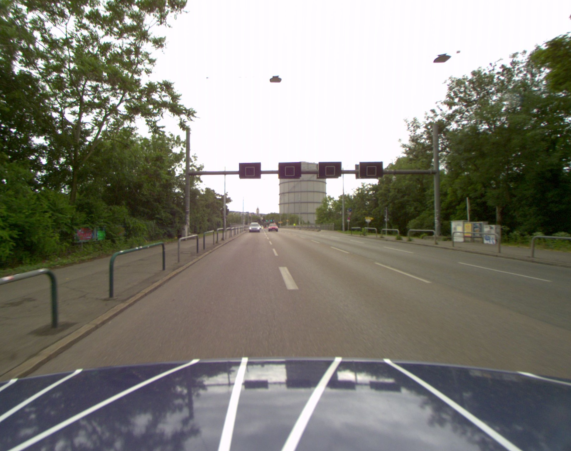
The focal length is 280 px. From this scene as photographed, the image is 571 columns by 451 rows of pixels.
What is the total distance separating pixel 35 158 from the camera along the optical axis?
10907 millimetres

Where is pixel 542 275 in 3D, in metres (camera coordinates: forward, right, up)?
(9.99, 7.87, -1.55)

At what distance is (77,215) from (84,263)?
4.19 m

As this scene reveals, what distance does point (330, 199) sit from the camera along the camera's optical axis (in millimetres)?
69067

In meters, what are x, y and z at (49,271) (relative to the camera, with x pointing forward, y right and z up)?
(7.57, -7.29, -1.42)

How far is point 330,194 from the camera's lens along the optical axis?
69167mm

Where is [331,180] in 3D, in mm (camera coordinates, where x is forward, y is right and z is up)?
(23244, 3500, 3685)

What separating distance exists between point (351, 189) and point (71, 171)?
149 feet

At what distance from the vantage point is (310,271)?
9296 millimetres

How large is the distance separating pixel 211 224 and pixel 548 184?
33.8 metres

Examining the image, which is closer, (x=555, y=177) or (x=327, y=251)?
(x=327, y=251)

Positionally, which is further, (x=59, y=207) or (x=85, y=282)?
(x=59, y=207)

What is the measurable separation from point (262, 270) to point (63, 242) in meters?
8.51

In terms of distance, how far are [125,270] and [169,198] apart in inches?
506

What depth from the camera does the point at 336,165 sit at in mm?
22411

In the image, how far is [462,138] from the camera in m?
19.5

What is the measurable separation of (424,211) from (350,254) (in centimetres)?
3086

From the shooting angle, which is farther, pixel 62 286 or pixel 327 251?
pixel 327 251

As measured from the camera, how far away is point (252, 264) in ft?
34.1

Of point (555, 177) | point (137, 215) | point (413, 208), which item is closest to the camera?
point (137, 215)

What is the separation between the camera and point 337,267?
10062 millimetres

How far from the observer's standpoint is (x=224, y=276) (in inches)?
316

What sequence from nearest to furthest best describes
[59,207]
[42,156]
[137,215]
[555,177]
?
[59,207] → [42,156] → [137,215] → [555,177]
